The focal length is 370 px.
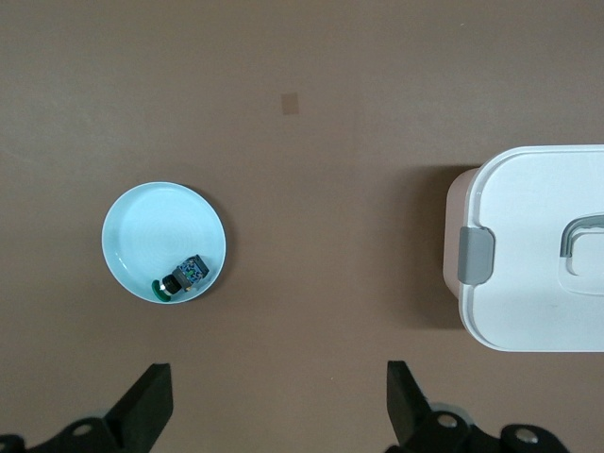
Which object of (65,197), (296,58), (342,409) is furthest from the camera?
(342,409)

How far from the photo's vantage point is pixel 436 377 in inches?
23.37

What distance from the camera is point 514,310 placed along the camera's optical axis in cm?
41.5

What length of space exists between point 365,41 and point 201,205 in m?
0.333

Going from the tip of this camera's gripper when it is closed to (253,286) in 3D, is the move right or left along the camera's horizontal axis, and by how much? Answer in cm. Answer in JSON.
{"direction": "left", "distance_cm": 7.0}

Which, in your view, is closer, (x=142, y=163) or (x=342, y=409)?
(x=142, y=163)

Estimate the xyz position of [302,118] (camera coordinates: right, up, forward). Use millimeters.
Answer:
(-4, 163, 531)

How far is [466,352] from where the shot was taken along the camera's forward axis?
0.586m

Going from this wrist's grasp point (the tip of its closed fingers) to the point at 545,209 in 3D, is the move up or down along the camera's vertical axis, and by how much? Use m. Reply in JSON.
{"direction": "up", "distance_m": 0.085}

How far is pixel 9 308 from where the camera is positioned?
1.911 ft

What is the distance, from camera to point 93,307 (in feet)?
1.906

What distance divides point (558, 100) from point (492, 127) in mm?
100

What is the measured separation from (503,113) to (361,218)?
10.01 inches

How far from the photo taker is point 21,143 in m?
0.541

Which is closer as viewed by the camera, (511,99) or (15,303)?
(511,99)

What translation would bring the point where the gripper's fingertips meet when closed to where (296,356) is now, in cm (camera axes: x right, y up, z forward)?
(-0.3, -14.1, 42.6)

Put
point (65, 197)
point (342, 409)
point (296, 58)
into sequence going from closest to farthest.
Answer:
point (296, 58) < point (65, 197) < point (342, 409)

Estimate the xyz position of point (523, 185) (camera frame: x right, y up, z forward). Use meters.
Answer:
(0.235, 0.049, 0.391)

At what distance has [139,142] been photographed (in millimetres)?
539

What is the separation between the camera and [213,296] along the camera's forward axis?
1.889 ft

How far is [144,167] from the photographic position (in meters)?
0.545

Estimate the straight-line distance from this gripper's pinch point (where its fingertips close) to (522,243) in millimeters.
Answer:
351

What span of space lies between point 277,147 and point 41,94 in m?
0.353

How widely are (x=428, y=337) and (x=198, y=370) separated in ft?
1.237

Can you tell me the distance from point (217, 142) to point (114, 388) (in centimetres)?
43.9

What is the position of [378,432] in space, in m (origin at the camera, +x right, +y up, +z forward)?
(0.124, -0.340, 0.611)
